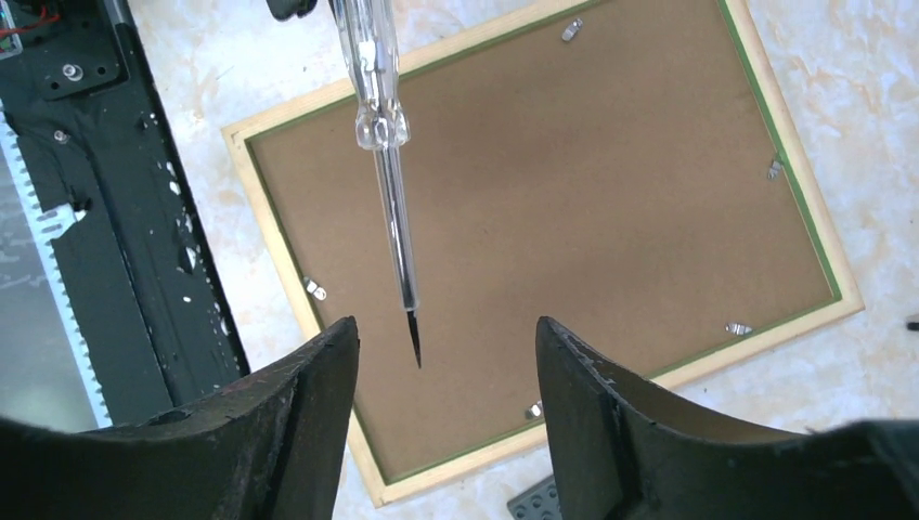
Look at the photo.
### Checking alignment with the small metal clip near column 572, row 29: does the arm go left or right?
For the small metal clip near column 572, row 29, it's right.

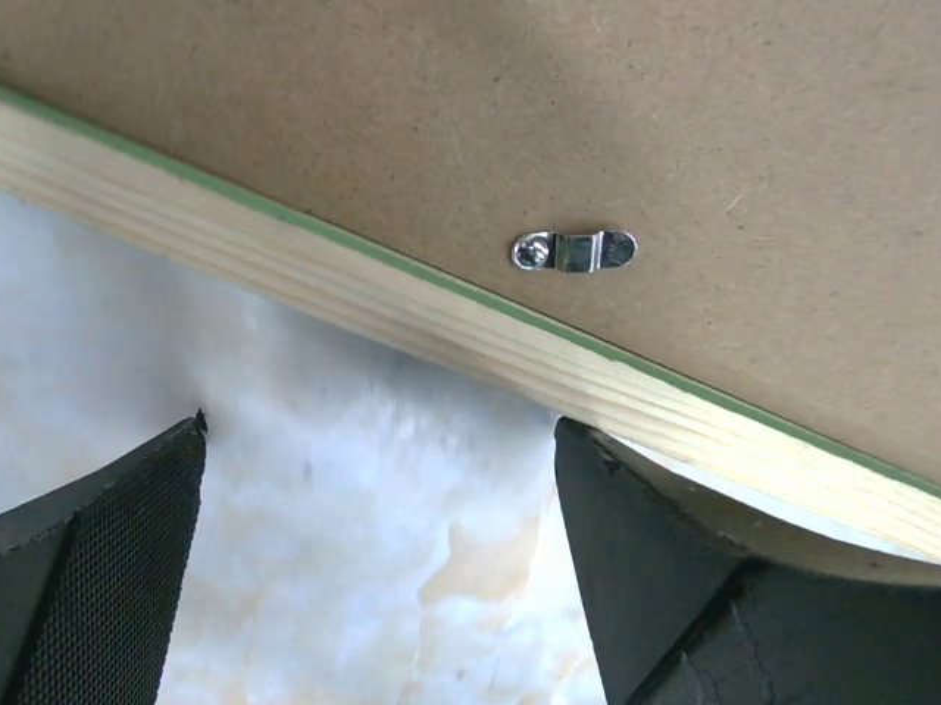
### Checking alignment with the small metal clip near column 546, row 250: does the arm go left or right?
For the small metal clip near column 546, row 250, it's right.

